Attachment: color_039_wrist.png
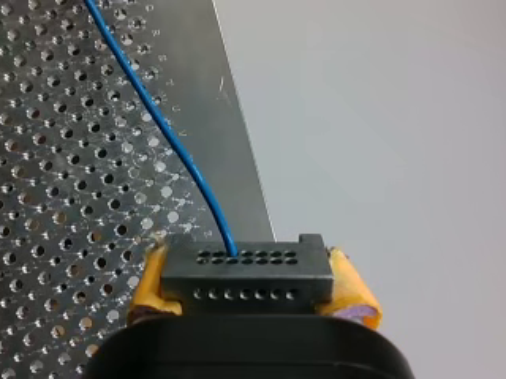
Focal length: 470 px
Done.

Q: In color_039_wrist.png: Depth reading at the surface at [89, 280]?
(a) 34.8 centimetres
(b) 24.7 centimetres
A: a
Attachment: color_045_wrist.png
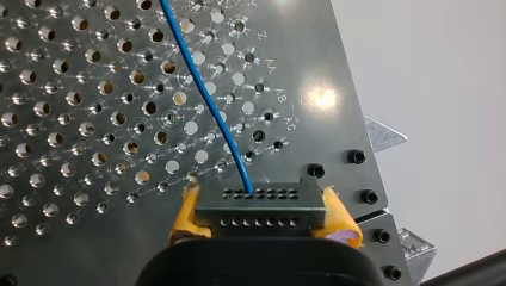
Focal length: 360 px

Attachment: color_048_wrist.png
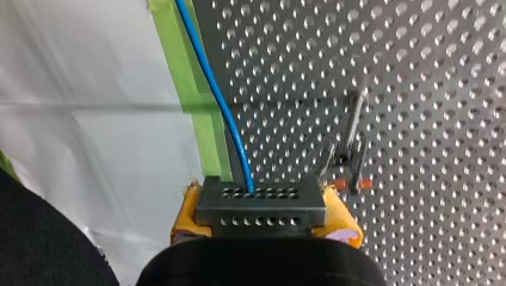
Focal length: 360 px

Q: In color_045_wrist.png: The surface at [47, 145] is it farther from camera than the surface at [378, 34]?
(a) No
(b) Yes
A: a
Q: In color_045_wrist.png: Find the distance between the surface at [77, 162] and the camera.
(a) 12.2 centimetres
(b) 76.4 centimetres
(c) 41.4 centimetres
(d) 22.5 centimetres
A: d
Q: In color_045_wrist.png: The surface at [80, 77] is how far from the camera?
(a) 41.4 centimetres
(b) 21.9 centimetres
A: b
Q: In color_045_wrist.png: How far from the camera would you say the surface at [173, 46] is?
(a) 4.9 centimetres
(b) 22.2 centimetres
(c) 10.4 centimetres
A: b
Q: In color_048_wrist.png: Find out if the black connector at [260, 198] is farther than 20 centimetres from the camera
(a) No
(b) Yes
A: a
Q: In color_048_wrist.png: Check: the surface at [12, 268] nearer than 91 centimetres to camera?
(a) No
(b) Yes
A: b
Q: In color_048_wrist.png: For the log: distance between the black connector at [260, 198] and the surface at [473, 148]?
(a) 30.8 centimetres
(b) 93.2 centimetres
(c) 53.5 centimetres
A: a
